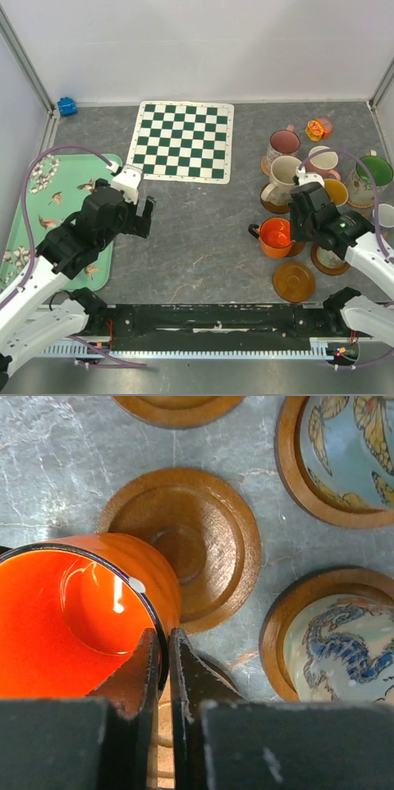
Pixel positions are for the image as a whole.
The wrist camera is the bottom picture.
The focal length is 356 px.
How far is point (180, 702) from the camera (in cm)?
7.4
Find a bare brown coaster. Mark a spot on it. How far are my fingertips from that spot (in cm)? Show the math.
Where the fingertips would meet: at (166, 635), depth ≈ 14.9 cm
Bare brown coaster: at (192, 543), depth ≈ 22.9 cm
Ahead = object depth - fingertip depth = 22.9 - 14.9 = 8.0 cm
Right of the fingertips ≈ 1.6 cm
Down from the fingertips ≈ -4.9 cm
Total distance = sqrt(ahead^2 + right^2 + down^2) = sqrt(8.0^2 + 1.6^2 + (-4.9)^2) = 9.5 cm
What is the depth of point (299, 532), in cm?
23.2
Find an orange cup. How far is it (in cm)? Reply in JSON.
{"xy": [61, 618], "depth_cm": 19.9}
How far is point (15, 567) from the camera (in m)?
0.15
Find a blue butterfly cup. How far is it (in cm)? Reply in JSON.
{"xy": [381, 453], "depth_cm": 12.7}
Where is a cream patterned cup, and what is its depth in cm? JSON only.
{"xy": [381, 650], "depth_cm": 14.4}
